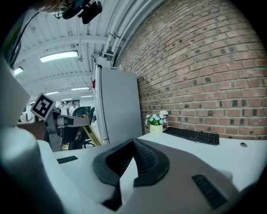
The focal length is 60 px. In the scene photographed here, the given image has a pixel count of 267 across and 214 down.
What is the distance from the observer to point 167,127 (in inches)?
22.36

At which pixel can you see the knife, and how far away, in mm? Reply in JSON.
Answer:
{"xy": [92, 136], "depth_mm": 185}

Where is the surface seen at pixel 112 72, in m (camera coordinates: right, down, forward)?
(-0.262, -0.416, 0.681)

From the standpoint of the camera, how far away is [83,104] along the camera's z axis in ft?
9.745

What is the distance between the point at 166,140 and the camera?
0.399 m

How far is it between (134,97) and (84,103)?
351.7 cm

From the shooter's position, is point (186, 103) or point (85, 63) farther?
point (85, 63)

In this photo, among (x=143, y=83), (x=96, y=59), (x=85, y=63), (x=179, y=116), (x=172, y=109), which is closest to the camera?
(x=179, y=116)

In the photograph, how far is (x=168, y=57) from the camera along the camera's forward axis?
479 millimetres

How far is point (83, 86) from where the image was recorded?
312.8 centimetres

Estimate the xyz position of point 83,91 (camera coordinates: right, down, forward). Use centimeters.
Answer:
(-287.2, -92.1, 296.1)

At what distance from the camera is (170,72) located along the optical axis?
1.672 ft

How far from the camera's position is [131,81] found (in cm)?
82.5

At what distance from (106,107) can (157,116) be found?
20.45 inches

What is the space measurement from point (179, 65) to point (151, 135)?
66.1 cm

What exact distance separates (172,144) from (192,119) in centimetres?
26.9

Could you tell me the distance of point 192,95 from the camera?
38.3cm

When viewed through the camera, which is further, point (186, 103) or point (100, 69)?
point (100, 69)
